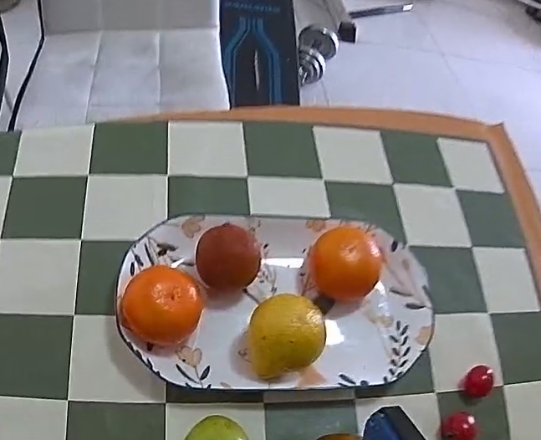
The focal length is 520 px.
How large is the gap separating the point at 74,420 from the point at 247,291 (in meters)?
0.184

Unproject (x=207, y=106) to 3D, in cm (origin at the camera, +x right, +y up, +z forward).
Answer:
(-11.7, 22.2, 98.0)

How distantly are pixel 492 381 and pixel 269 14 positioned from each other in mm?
1464

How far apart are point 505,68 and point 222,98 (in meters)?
1.642

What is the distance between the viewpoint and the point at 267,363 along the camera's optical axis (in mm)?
376

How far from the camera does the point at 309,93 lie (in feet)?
5.568

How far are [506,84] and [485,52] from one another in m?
0.210

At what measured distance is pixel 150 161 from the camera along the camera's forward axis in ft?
1.687

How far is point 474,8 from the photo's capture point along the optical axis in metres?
2.329

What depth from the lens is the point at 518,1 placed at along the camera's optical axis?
2.523 meters

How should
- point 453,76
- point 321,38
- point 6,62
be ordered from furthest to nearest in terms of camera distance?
point 453,76 > point 321,38 > point 6,62

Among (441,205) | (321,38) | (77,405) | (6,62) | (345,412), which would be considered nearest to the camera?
(77,405)

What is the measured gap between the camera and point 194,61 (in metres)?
1.055

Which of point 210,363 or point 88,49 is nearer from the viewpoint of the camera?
point 210,363

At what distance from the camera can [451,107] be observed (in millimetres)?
1815

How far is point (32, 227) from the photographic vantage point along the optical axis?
1.474 feet

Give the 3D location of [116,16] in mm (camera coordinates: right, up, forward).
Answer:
(-327, 466, 1055)

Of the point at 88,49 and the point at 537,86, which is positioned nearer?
the point at 88,49

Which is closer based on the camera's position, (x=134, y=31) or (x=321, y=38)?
(x=134, y=31)

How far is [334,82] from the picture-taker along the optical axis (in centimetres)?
175.5

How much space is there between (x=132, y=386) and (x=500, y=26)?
2555 millimetres

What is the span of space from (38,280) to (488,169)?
527mm

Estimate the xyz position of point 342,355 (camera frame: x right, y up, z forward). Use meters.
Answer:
(0.064, -0.115, 0.428)
